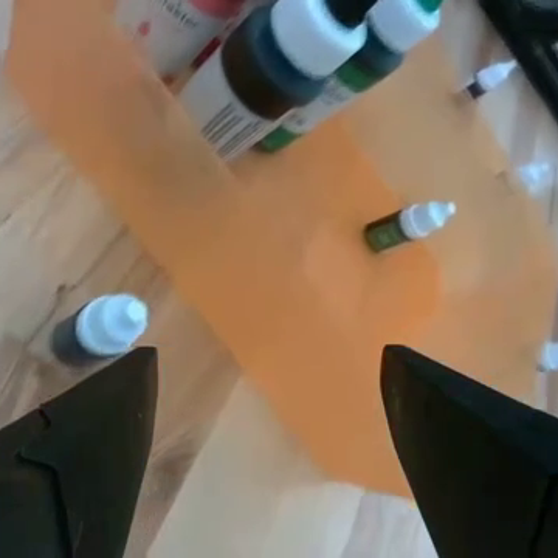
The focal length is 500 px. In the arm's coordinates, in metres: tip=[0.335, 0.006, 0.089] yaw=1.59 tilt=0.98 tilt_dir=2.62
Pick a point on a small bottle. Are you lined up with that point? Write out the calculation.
Small bottle: at (103, 330)
Going straight down, the gripper lands at: (93, 429)
Gap right in the picture ≈ -0.017 m
Gap up in the picture ≈ 0.022 m
Picture right, in the arm's axes = (cos(yaw), sin(yaw)) = (cos(1.59), sin(1.59)) = (-0.019, 1.000)
Picture up, in the arm's axes = (-sin(yaw), cos(yaw)) = (-1.000, -0.019)
Move = gap right * picture right + gap up * picture up = -0.017 * (-0.019, 1.000) + 0.022 * (-1.000, -0.019) = (-0.022, -0.017) m
New position = tip + move = (0.335, 0.006) + (-0.022, -0.017) = (0.313, -0.011) m
Length of the move = sqrt((-0.022)^2 + (-0.017)^2) = 0.028 m
Lined up (within 0.02 m)? 0.028 >= 0.02, so no
